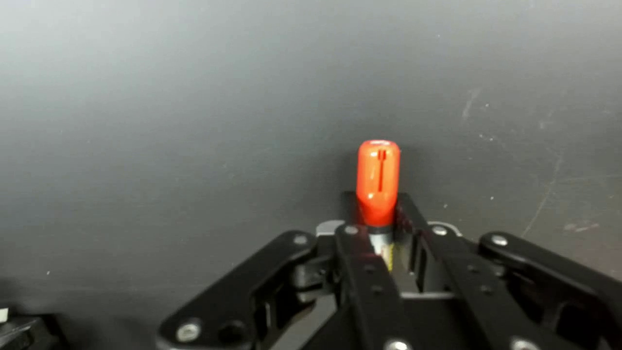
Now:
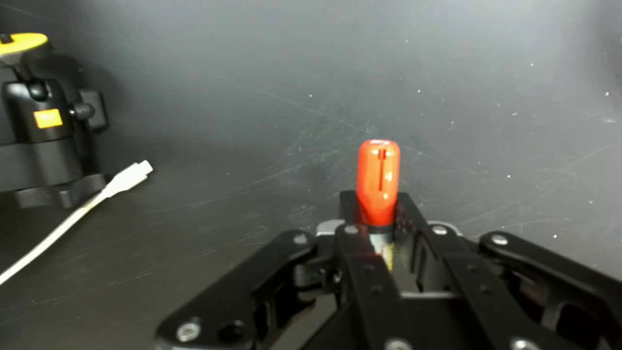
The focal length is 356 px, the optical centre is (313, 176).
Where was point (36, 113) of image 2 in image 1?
out of view
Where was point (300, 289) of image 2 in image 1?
on the gripper
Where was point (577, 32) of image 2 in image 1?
out of view
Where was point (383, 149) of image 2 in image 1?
moved
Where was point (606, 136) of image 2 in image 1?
out of view
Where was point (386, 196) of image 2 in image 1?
moved
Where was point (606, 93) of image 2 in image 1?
out of view
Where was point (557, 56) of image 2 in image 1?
out of view
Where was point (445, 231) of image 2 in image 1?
on the gripper
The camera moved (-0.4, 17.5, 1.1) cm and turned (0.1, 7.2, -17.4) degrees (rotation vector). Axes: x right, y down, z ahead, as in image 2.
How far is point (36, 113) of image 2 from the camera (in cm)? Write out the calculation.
In image 1: out of view, so can't triangulate
Depth ≈ 19.0 cm
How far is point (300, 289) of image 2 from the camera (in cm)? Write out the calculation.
In image 1: it moves with the camera, so can't triangulate
Depth ≈ 12.0 cm
